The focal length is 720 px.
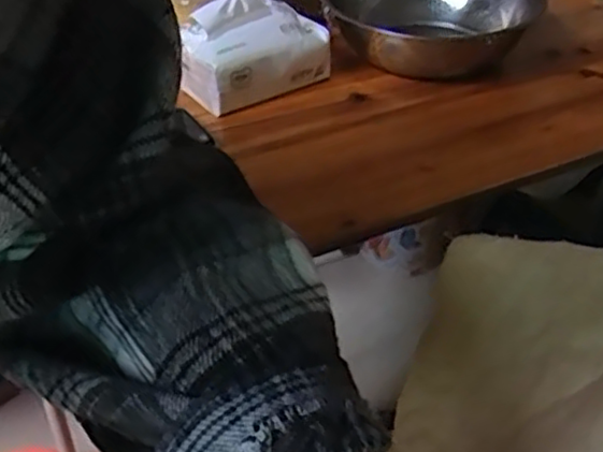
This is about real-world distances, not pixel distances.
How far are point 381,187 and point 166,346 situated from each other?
1.298 ft

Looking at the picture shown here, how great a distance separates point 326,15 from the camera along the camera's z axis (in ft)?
2.791

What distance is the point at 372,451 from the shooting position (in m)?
0.261

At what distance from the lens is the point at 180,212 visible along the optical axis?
0.316m

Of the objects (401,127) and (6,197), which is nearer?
(6,197)

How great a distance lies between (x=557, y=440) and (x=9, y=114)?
37.2 cm

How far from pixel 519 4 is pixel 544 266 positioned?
0.412 metres

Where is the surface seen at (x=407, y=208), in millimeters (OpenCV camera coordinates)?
(94, -15, 630)

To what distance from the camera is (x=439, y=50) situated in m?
0.788

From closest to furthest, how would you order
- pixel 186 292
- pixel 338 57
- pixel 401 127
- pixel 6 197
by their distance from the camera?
pixel 6 197 → pixel 186 292 → pixel 401 127 → pixel 338 57

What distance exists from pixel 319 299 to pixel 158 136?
0.328 ft

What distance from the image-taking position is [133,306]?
31.2 cm

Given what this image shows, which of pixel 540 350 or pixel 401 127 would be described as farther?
pixel 401 127

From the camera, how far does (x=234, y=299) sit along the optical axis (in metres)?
0.308

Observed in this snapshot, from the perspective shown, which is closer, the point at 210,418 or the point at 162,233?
the point at 210,418

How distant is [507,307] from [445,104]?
0.280m

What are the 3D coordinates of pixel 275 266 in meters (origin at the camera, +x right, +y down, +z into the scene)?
(-0.012, 0.018, 0.332)

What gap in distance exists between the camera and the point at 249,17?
0.762 metres

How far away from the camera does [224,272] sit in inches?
12.22

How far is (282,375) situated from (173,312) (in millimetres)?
52

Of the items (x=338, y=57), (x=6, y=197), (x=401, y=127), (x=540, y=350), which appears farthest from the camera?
(x=338, y=57)

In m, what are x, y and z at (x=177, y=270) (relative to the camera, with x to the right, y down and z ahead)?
(-0.051, 0.018, 0.306)

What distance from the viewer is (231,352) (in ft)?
0.950
